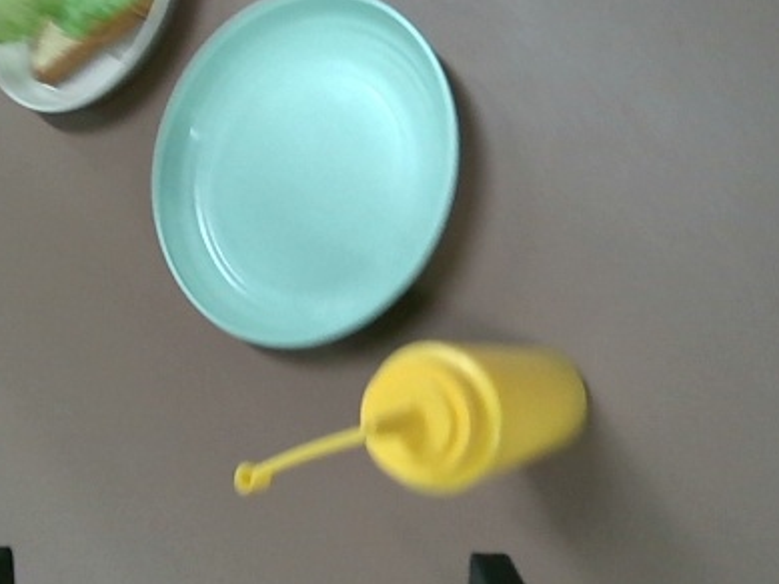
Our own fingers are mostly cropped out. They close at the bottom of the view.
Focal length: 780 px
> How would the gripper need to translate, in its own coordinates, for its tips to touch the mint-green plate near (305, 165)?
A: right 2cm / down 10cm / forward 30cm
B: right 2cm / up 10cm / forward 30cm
B
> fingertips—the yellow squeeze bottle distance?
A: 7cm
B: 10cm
B
